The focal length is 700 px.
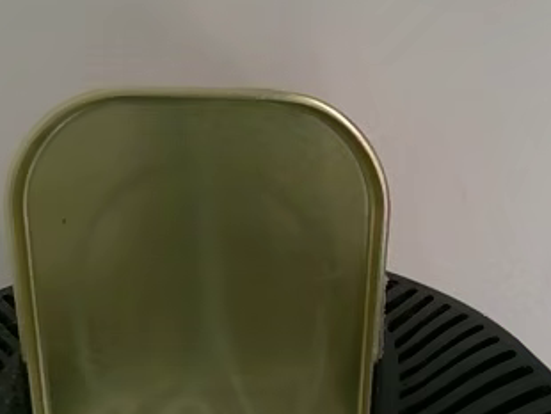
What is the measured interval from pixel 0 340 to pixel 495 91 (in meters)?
0.135

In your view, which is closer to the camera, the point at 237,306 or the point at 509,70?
the point at 237,306

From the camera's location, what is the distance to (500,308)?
18.8 cm

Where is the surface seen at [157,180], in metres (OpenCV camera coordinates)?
(-0.017, -0.004, 0.100)

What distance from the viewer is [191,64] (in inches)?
7.38

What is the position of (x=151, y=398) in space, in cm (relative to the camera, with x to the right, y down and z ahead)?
(-1.9, 3.0, 10.6)

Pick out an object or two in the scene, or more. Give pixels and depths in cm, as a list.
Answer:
- can (203, 359): 10.5 cm

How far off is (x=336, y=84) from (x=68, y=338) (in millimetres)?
109

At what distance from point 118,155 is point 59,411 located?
4.1 cm

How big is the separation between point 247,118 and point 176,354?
0.037 m

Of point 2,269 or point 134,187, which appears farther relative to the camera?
point 2,269

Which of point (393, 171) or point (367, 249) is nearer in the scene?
point (367, 249)

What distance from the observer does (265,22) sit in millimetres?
186

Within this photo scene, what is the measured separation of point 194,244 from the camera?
0.102 m

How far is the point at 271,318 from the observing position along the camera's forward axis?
105 millimetres

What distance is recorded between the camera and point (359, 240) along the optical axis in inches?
4.05

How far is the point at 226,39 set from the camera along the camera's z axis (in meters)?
0.187

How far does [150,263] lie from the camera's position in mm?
102
